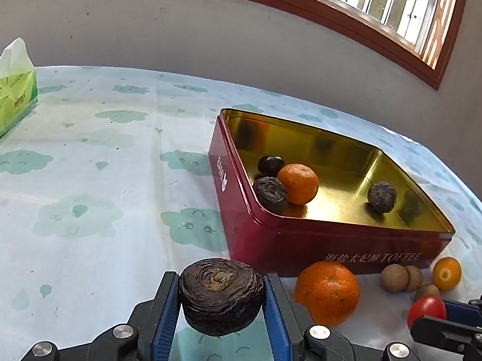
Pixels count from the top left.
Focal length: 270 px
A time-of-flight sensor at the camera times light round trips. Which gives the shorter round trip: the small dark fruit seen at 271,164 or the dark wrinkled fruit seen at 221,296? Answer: The dark wrinkled fruit.
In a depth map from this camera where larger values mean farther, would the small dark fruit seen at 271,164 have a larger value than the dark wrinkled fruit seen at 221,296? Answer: Yes.
